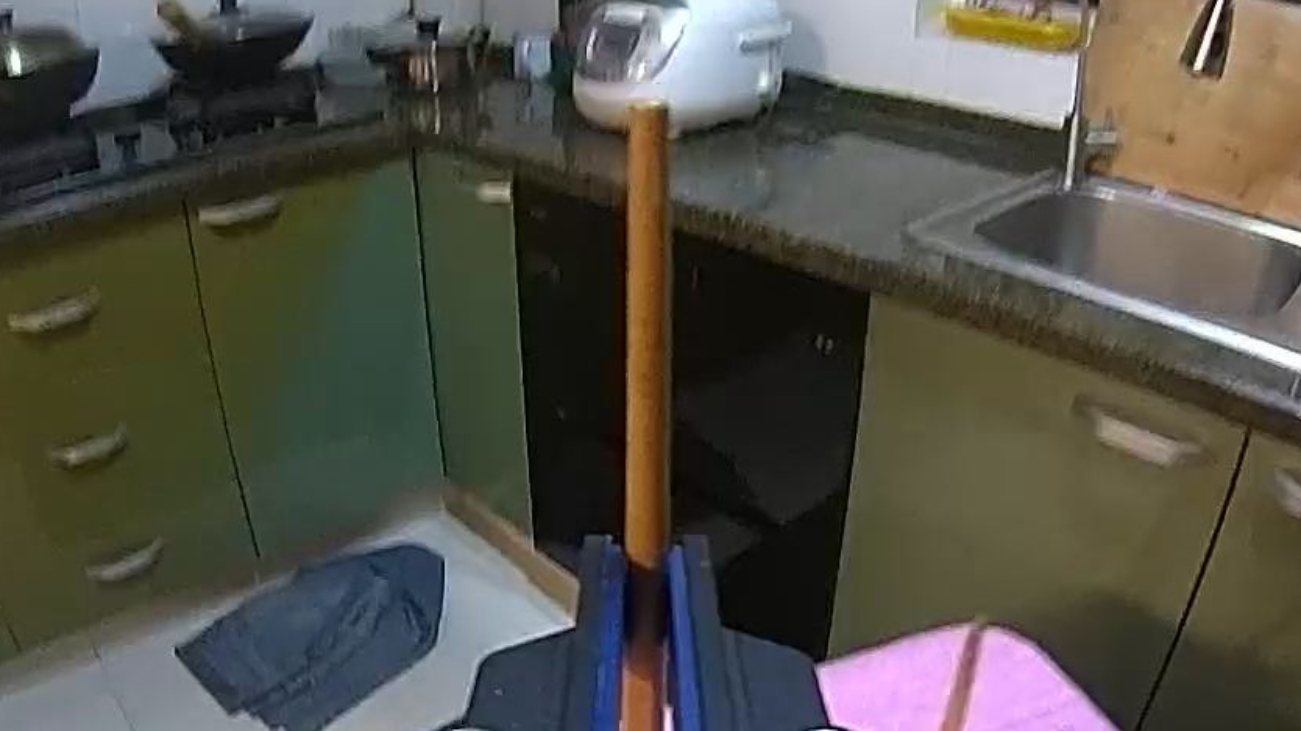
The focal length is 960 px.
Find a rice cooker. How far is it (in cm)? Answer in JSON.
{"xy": [698, 45], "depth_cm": 130.4}
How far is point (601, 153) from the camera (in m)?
1.322
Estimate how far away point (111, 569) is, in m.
1.375
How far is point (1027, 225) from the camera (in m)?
1.012
